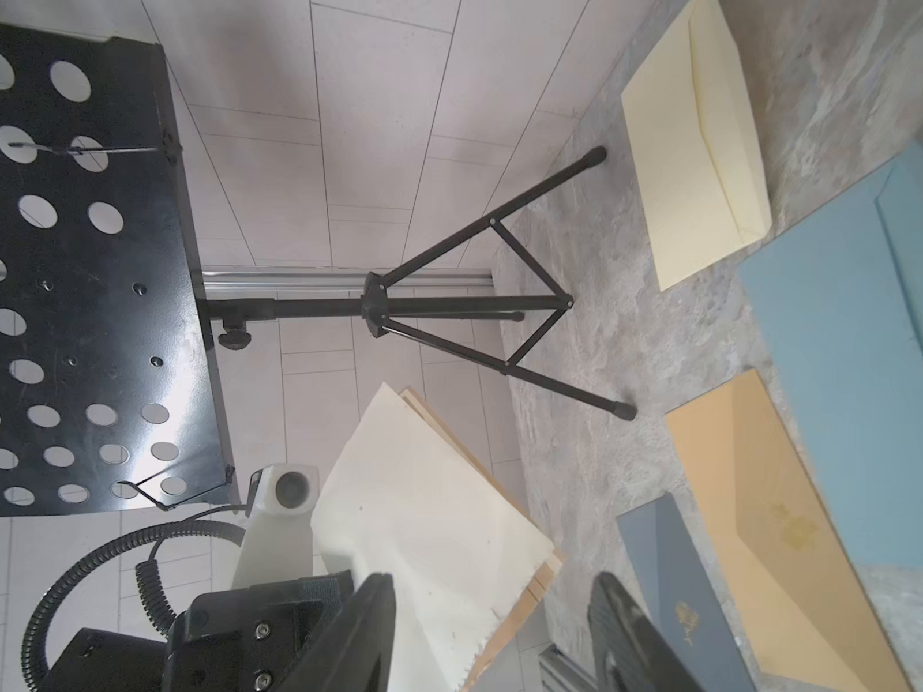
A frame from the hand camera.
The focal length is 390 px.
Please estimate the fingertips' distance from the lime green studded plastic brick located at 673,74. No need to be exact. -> not in the image
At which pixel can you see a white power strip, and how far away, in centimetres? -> not in view
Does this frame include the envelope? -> yep
